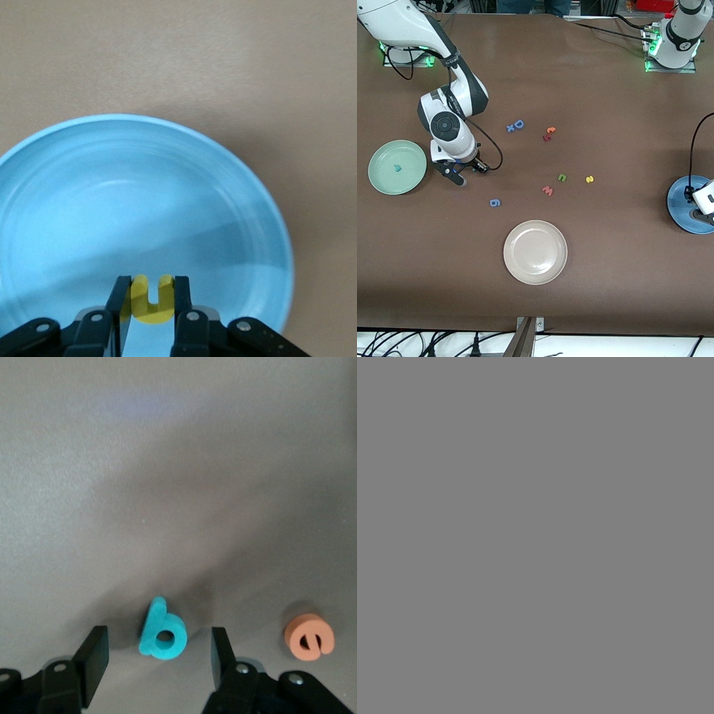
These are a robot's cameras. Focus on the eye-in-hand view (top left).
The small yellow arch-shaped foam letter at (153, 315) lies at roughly 14.1 cm from the camera.
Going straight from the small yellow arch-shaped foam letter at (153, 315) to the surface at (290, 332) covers 12.0 cm.
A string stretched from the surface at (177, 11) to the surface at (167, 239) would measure 13.4 cm.
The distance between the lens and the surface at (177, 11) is 16.8 cm.
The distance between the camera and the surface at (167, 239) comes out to 18.6 cm.
